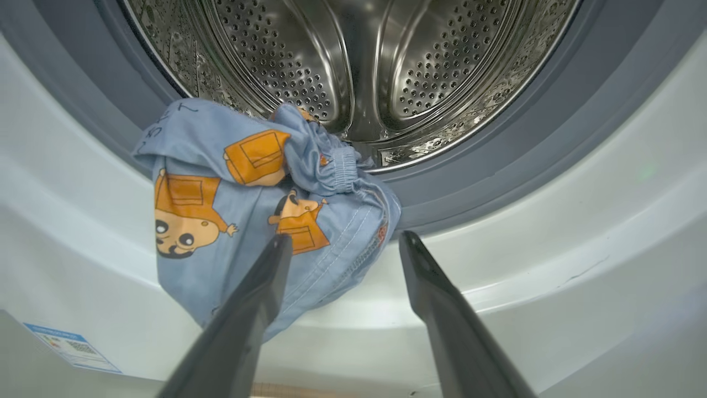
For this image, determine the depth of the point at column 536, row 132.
160 mm
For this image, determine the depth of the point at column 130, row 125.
177 mm
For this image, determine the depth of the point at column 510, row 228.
171 mm
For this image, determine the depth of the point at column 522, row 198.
154 mm
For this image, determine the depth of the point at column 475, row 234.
173 mm
